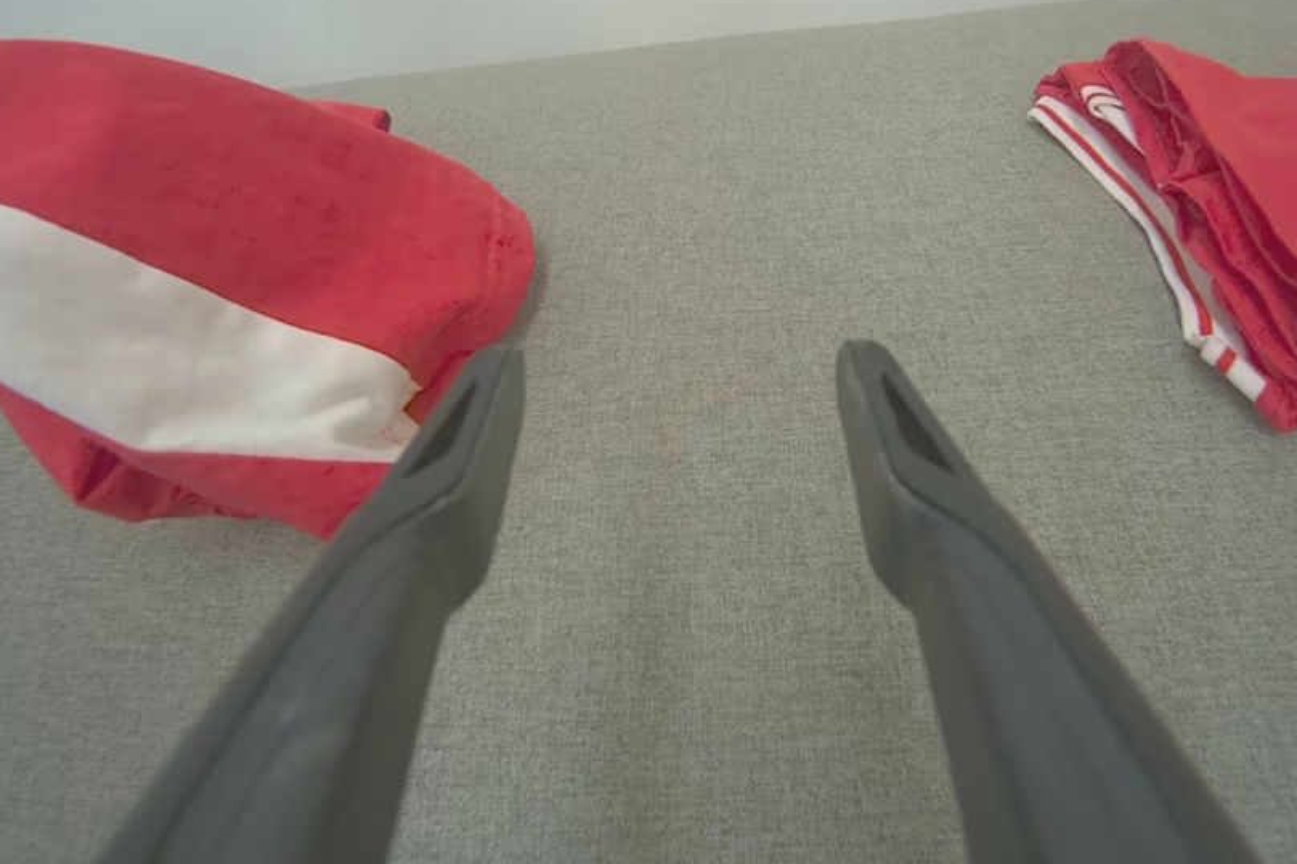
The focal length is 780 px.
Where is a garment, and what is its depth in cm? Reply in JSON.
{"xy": [217, 275], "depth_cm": 18.4}
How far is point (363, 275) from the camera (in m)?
0.215
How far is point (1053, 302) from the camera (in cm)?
24.8
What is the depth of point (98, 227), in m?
0.165
